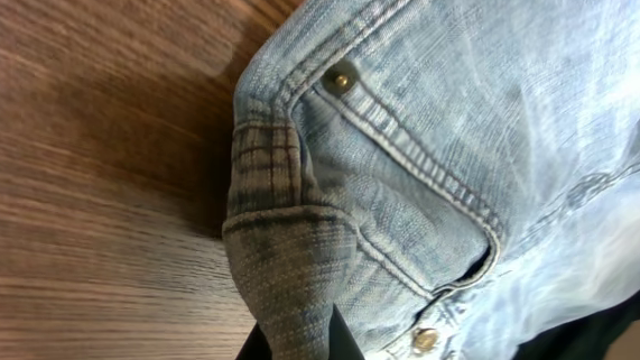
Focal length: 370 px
Query: Shift needed to aim at the rivets at pixel 336,79, excluding any forward motion?
Result: Right 0.9cm, up 5.7cm
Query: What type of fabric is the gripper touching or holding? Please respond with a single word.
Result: Denim
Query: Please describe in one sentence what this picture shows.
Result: The picture shows a close view of a light blue denim garment with a pocket, visible stitching and metal fasteners, lying on a brown wood-grain surface, with the dark tips of a gripper at the bottom edge.
Query: What's the remaining forward stroke to the rivets at pixel 336,79?
Result: About 2.6cm
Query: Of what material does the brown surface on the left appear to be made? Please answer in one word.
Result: Wood
